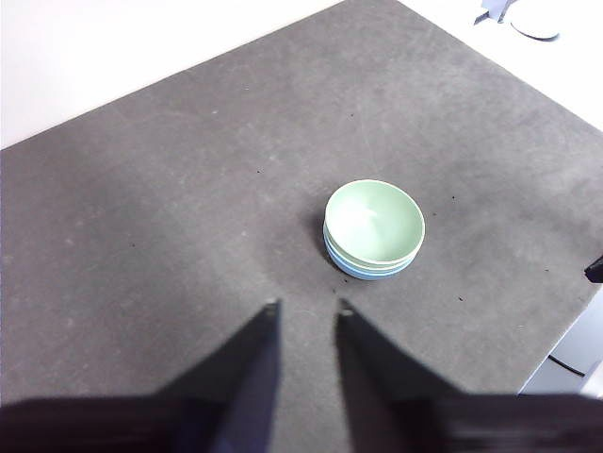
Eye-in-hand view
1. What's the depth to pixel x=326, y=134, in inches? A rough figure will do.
31 in
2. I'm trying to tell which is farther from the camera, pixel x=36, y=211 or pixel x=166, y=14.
pixel x=166, y=14
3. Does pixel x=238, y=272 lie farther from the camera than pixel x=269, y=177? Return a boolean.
false
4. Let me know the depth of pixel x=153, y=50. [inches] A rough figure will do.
30 in
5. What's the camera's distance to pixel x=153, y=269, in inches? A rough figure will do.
24 in
